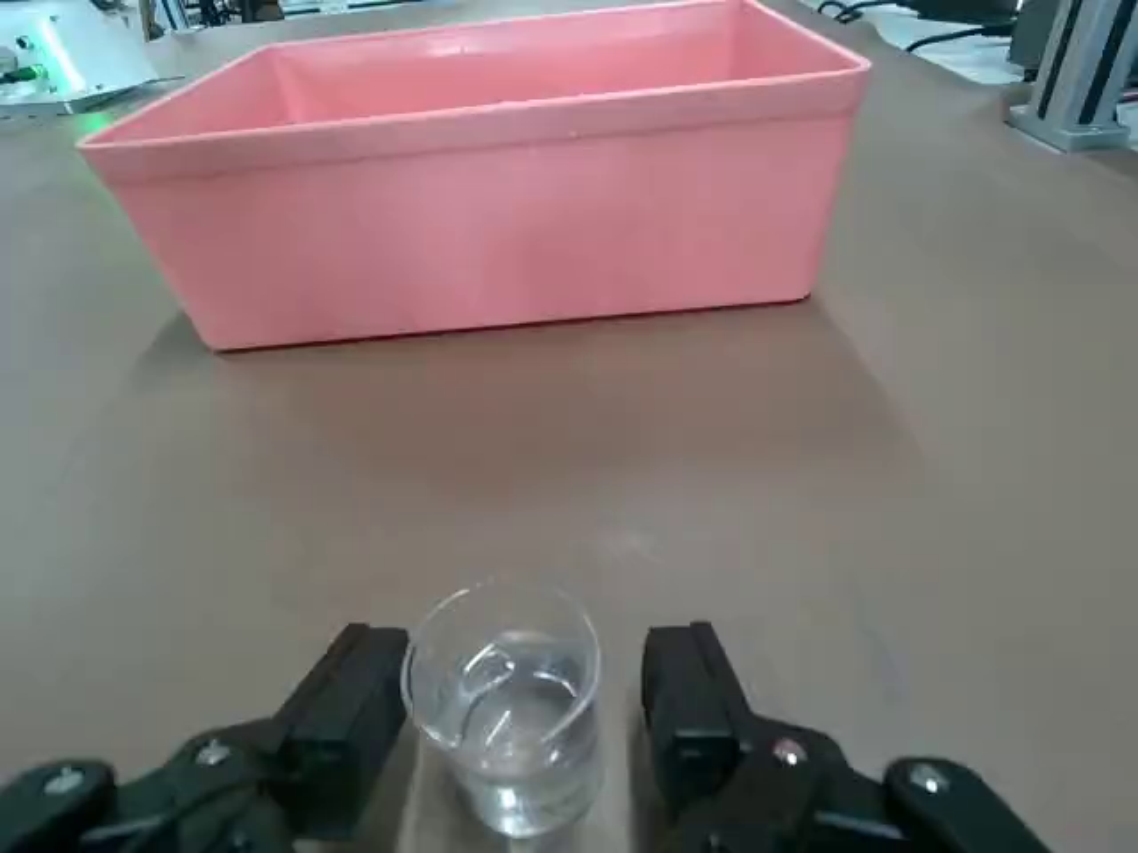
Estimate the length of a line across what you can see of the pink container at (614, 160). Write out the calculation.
Actual size ~ 30.0 cm
Edge pixels: (121, 203), (847, 142)
Size in the image = sqrt((847 - 121)**2 + (203 - 142)**2) = 729 px
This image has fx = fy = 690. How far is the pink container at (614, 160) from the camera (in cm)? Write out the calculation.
Distance from the camera = focal length * actual size / size in the image = 690 * 30.0 / 729 = 28.4 cm
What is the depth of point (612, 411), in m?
0.275
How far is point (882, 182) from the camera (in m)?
0.447
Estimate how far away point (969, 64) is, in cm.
67.3
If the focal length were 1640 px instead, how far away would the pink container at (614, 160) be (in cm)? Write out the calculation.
Distance from the camera = focal length * actual size / size in the image = 1640 * 30.0 / 729 = 67.5 cm
